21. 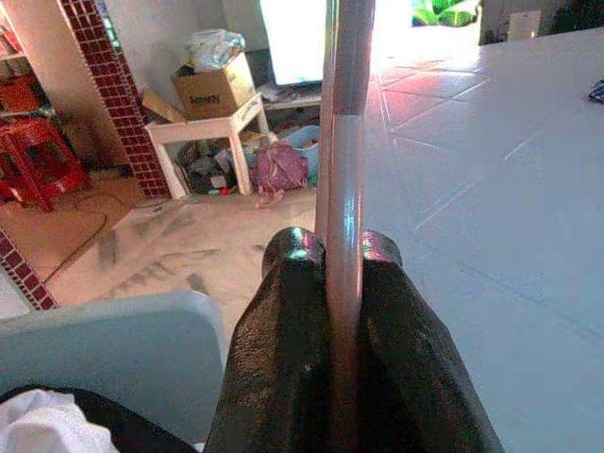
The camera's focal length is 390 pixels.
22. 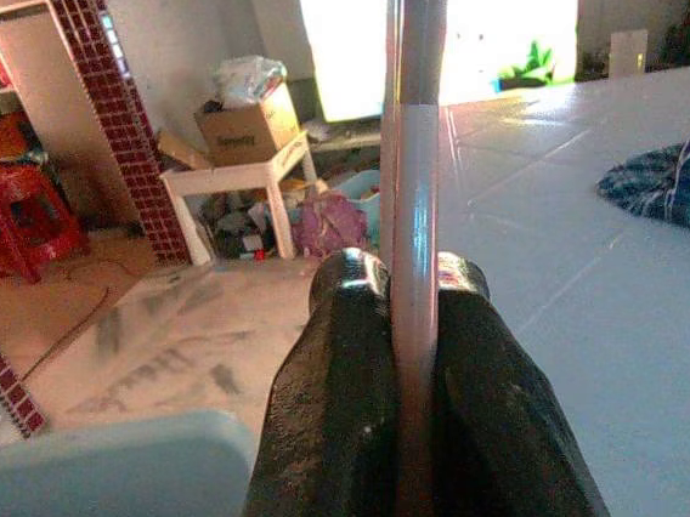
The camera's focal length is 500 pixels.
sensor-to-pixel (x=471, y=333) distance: 64 millimetres
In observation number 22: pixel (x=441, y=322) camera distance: 68 millimetres
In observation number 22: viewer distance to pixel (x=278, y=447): 57 millimetres
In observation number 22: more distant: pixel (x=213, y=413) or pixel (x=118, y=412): Pixel (x=118, y=412)
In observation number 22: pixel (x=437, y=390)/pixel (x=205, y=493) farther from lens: Pixel (x=205, y=493)
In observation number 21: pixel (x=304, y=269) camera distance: 72 millimetres
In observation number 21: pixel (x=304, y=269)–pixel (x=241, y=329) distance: 16 millimetres
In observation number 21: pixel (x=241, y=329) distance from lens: 64 millimetres
